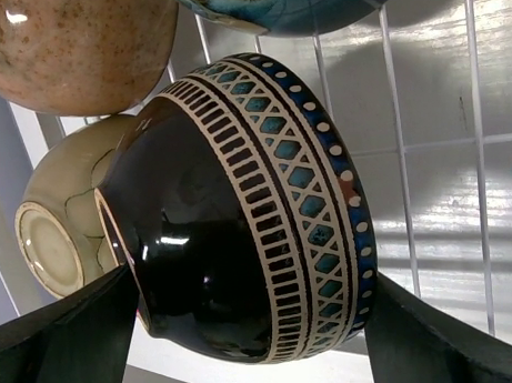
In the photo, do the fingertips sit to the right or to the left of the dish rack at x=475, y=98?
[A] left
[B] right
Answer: A
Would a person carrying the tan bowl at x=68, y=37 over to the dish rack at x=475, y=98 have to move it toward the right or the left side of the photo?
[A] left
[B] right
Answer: B
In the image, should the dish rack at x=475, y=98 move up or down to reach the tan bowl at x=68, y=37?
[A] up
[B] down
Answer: A
